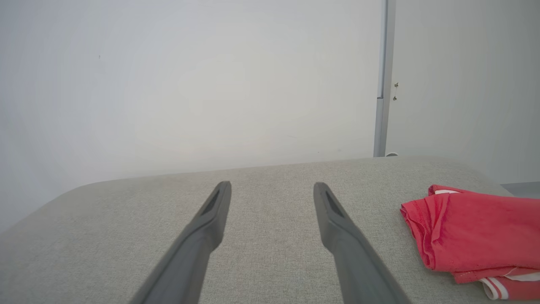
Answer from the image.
Question: Please determine whether the point at (446, 107) is closer to the camera than the point at (209, 17). Answer in JSON.
Answer: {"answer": false}

Question: what's the gap in depth from the point at (434, 266) to the point at (298, 19)
Measure in centimeters. Answer in JSON.
Answer: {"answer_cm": 30.4}

Question: Is the point at (328, 137) more distant from the camera than 40cm? Answer in JSON.
Answer: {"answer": true}

